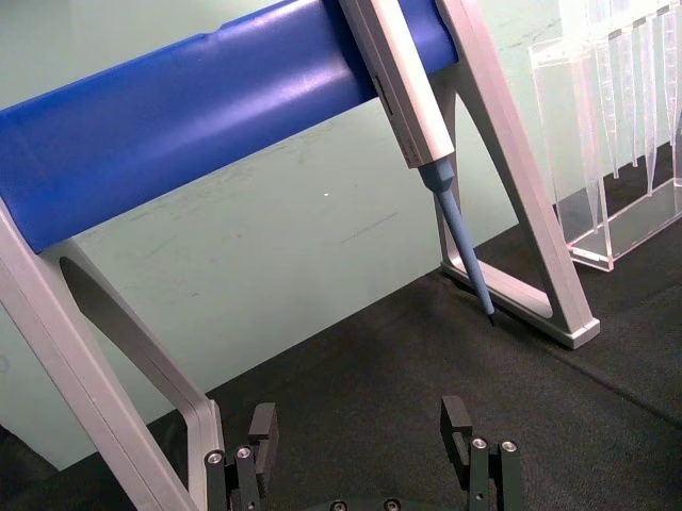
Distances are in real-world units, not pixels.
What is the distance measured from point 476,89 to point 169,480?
0.910 feet

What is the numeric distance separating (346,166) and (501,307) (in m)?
0.414

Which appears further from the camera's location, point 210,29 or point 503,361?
point 210,29

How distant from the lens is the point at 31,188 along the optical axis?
0.201 metres

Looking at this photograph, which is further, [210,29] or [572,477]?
[210,29]

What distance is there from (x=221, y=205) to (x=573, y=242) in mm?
482

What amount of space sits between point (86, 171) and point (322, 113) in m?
0.125

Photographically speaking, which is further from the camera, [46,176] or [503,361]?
[503,361]

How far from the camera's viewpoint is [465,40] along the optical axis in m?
0.243

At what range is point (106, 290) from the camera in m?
0.264

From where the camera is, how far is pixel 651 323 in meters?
0.277

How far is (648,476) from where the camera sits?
0.203m

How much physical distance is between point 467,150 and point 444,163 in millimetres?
578

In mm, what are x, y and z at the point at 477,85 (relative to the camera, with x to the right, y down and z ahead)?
(80, -98, 249)

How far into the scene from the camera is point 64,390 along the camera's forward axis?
0.199 metres

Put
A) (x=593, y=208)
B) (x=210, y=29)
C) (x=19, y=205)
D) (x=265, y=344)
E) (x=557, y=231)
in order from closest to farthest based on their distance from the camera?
(x=19, y=205)
(x=557, y=231)
(x=593, y=208)
(x=210, y=29)
(x=265, y=344)

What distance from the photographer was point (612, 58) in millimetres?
336

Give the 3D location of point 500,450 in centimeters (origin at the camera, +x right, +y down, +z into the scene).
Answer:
(5.2, 6.7, 13.9)

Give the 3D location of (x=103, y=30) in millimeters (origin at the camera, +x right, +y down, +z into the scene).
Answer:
(-303, -278, 527)

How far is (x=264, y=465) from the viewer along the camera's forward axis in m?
0.141

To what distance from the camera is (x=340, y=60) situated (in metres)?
0.233

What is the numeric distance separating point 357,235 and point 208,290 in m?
0.269

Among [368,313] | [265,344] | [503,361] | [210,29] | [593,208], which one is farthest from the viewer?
[265,344]
